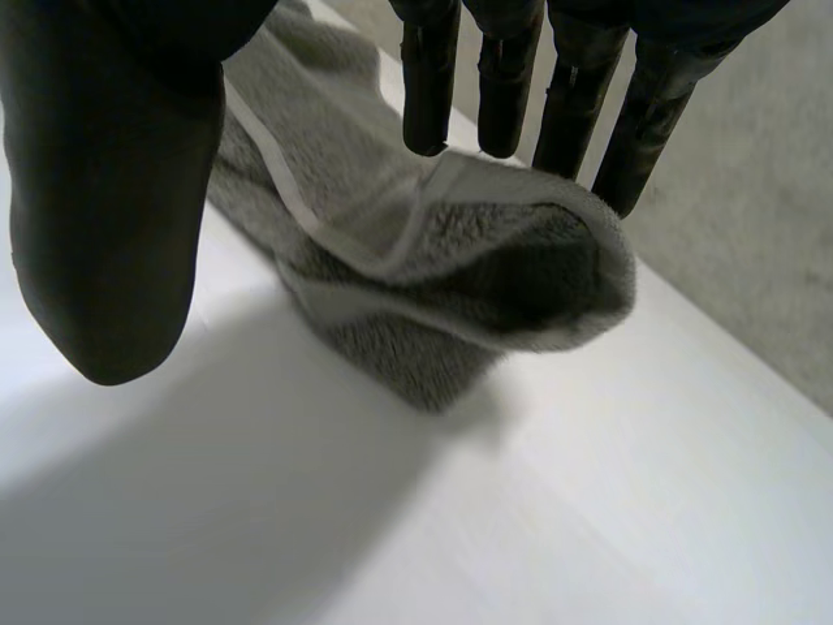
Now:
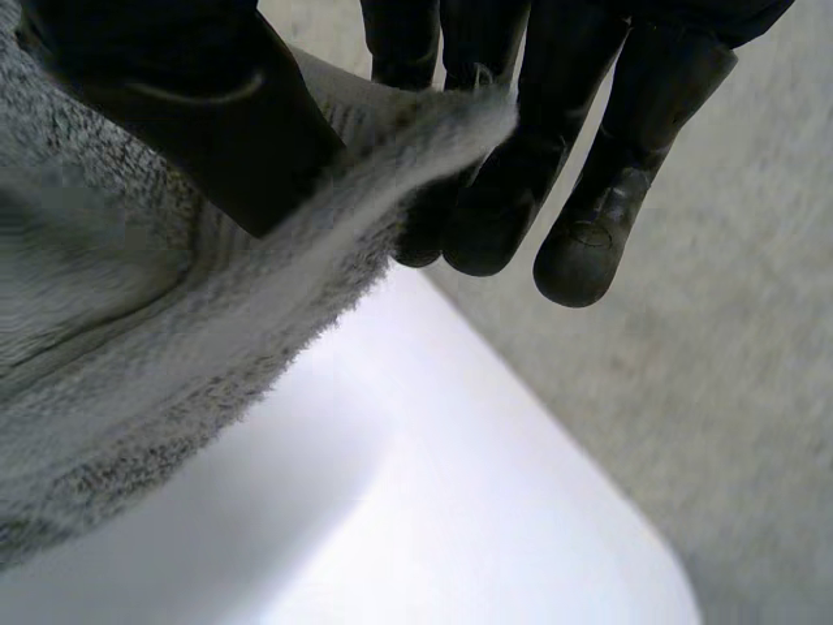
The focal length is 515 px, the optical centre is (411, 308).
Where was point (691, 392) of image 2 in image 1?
out of view
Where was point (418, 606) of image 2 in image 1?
[696, 483]
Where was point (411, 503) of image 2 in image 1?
[658, 404]
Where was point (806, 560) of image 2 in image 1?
out of view
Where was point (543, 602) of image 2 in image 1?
[793, 496]
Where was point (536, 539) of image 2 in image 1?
[767, 444]
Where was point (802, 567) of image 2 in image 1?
out of view
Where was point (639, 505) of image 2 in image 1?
out of view
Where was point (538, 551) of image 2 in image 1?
[772, 454]
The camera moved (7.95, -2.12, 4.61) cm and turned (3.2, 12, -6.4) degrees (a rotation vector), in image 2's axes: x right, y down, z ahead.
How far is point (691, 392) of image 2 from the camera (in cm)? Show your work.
Match in image 1: out of view, so can't triangulate
Estimated depth ≈ 60.8 cm
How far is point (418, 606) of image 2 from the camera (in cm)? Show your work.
Match in image 1: (696, 483)
Lens distortion: small
Without the rotation = (696, 483) rotated by (-3.2, -12, 6.4) degrees = (552, 523)
Parallax in x = 552 − 418 = 134 px
Pixels from centre = 552 − 411 = 141 px
Depth = (focal length × move right − pixels from centre × move ahead) ÷ parallax = (515 × 7.95 − 141 × 4.61) ÷ 134 = (4094.25 − 650.01) ÷ 134 = 3444.24 ÷ 134 = 25.7 cm
